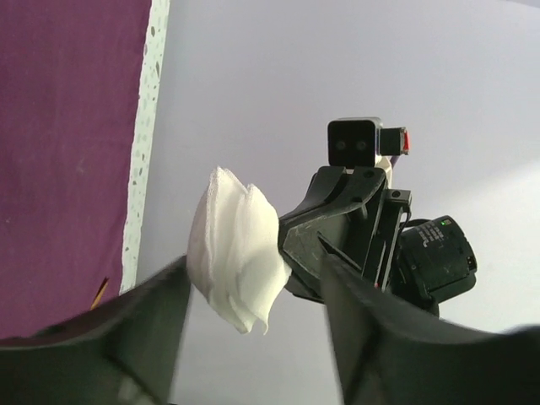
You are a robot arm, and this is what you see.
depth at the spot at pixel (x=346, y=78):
63.6cm
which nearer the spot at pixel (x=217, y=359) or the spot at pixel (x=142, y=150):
The spot at pixel (x=142, y=150)
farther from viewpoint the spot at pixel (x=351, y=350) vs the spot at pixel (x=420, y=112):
The spot at pixel (x=420, y=112)
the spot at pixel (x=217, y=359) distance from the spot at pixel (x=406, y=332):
76.1cm
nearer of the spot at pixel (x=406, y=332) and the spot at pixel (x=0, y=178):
The spot at pixel (x=406, y=332)
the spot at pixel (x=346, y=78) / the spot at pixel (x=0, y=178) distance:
56.6cm
